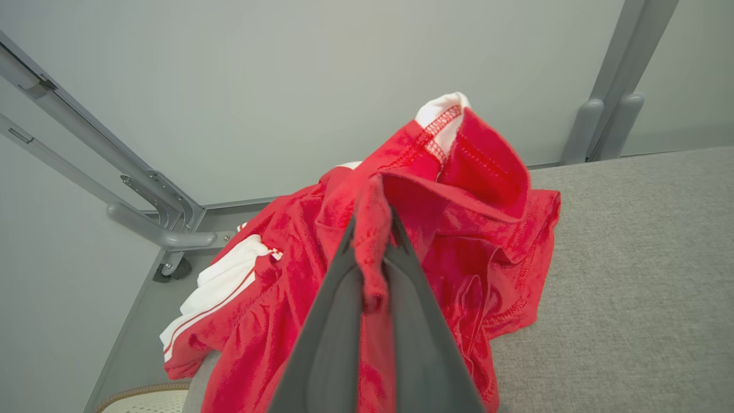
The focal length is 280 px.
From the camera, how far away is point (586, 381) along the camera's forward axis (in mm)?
164

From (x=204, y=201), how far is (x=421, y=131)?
2.709 ft

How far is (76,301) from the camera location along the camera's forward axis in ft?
1.715

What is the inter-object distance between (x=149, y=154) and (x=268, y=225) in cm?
55.8

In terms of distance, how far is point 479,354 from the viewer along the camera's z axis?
176 mm

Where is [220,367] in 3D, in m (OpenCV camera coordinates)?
(-0.106, 0.124, 0.198)

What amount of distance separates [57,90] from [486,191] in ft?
2.644

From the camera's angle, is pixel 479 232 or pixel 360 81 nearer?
pixel 479 232

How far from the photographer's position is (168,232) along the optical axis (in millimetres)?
710

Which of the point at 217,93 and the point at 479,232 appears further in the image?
the point at 217,93

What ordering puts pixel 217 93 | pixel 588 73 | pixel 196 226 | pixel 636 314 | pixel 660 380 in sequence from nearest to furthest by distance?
1. pixel 660 380
2. pixel 636 314
3. pixel 588 73
4. pixel 217 93
5. pixel 196 226

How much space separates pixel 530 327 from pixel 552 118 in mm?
446

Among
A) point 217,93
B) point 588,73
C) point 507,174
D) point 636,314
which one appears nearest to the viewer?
point 507,174

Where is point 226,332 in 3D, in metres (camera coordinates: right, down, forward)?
(-0.119, 0.116, 0.234)

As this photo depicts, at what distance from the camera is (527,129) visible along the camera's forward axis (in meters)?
0.519

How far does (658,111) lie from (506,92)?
275 millimetres

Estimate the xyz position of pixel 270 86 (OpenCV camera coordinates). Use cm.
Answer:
(-17.1, -19.7, 49.8)

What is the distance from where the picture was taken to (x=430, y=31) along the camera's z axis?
15.97 inches

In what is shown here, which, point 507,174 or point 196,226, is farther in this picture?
point 196,226

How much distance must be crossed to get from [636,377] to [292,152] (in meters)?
0.601

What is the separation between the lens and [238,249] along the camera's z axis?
304 millimetres

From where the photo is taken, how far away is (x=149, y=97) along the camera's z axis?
0.534 m

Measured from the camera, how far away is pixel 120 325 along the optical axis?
59.8cm
